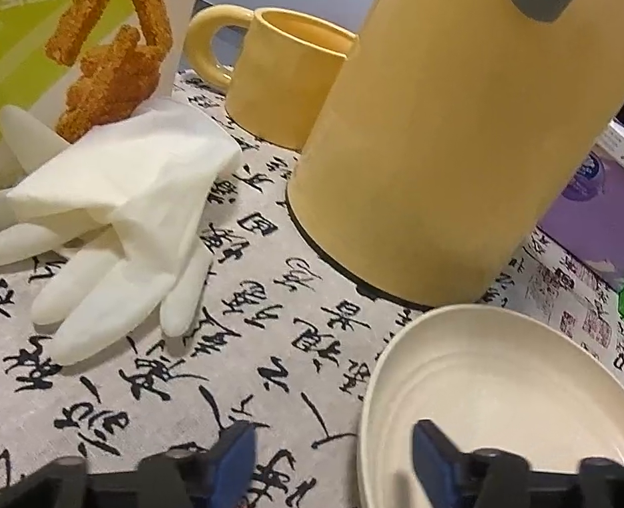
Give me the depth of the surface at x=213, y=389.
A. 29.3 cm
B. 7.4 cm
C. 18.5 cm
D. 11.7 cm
C. 18.5 cm
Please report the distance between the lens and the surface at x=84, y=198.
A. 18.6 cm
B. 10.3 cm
A. 18.6 cm
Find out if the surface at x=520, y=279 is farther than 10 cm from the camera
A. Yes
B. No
A. Yes
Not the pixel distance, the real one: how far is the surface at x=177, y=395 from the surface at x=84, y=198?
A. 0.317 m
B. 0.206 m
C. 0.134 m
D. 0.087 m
D. 0.087 m
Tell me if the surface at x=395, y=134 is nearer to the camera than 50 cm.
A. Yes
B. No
A. Yes
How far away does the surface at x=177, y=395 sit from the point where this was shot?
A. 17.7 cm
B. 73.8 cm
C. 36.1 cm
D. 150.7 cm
A. 17.7 cm
